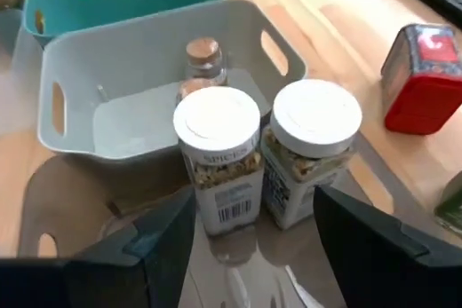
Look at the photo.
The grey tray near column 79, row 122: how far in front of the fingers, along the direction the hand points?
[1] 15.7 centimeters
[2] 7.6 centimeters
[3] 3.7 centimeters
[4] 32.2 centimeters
[1] 15.7 centimeters
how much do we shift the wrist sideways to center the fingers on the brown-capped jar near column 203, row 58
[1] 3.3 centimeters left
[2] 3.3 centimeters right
[1] 3.3 centimeters left
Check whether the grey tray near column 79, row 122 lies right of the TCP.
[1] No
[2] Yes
[1] No
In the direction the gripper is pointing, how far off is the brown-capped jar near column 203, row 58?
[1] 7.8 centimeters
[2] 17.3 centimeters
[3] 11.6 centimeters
[2] 17.3 centimeters
